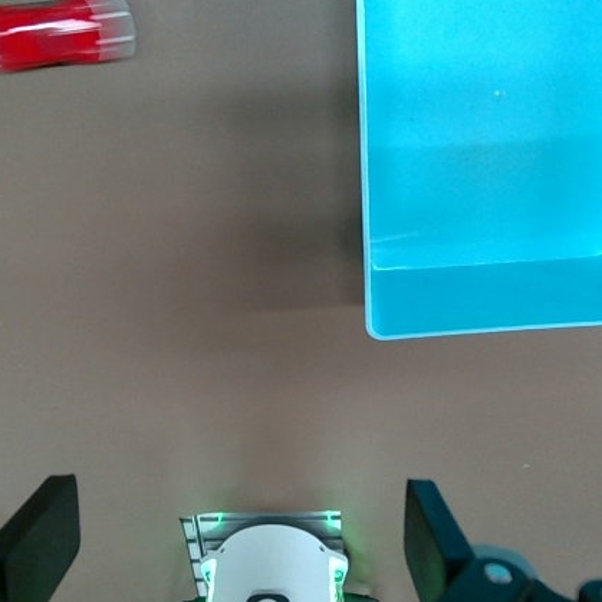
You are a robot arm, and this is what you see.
From the fingertips, how far forward (along the gripper axis) is the box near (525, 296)? A rough figure will do. 31 cm.
hmm, the box... left of my hand or right? Right.
the toy relative to the jaws, all three axes please
A rough figure will do. Left: 18 cm, then up: 23 cm, then forward: 29 cm.
